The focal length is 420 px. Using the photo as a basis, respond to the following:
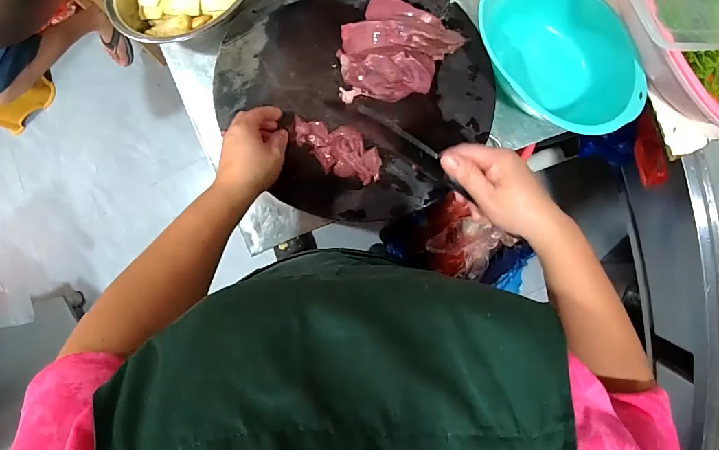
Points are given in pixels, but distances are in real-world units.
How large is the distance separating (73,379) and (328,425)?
187 mm

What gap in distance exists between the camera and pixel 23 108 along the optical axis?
47.05 inches

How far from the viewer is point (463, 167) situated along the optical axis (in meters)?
0.365

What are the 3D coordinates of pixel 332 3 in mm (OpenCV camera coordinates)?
(-25, -290, 495)

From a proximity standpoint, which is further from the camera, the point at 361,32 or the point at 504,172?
the point at 361,32

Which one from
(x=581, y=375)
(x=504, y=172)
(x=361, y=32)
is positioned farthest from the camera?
(x=361, y=32)

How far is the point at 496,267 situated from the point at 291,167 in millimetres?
599

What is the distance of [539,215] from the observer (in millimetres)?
344

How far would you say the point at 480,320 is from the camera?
21.0cm

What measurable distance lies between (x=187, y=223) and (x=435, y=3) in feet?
1.349

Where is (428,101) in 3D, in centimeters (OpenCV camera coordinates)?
(8.7, -15.3, 50.2)

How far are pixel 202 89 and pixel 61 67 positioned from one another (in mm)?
1199

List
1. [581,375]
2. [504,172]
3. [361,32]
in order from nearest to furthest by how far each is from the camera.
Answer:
[581,375], [504,172], [361,32]

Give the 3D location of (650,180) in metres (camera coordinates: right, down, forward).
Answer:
(0.509, -0.099, 0.608)

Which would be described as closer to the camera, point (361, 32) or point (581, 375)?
point (581, 375)

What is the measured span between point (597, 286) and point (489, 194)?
4.93 inches

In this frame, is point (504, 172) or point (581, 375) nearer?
point (581, 375)

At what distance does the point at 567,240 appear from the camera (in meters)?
0.336

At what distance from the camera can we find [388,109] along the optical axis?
50.4 centimetres

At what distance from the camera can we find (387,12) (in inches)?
18.98

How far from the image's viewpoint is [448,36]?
1.550ft

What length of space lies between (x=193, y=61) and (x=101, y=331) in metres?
0.408

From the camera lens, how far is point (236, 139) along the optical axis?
0.420 metres
